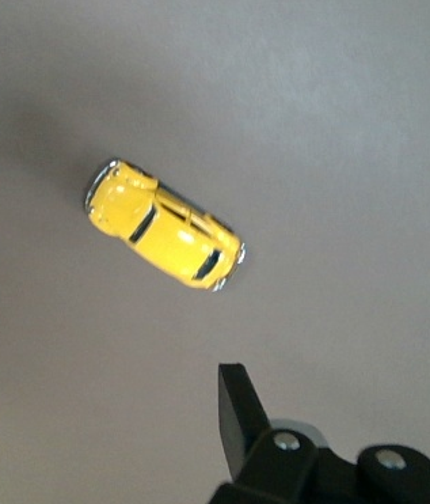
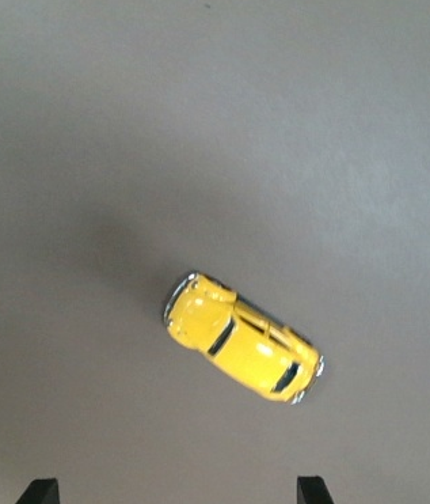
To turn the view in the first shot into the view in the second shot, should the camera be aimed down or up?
up

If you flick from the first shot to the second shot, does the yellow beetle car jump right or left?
right

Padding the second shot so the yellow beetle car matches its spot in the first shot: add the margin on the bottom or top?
bottom

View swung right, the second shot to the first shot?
yes

